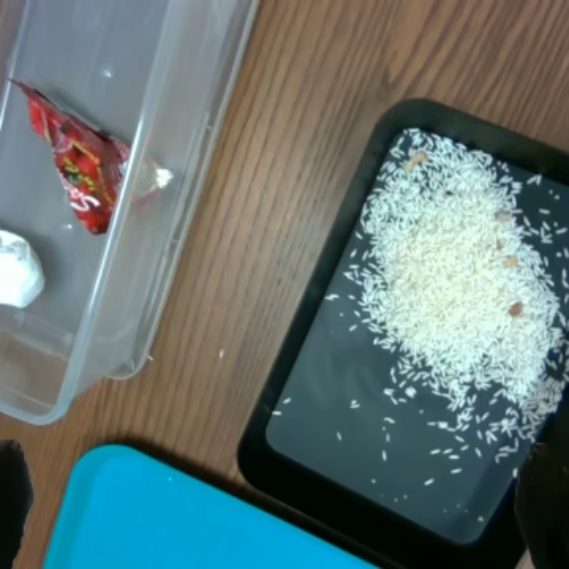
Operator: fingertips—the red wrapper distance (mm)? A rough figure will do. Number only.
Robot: 303
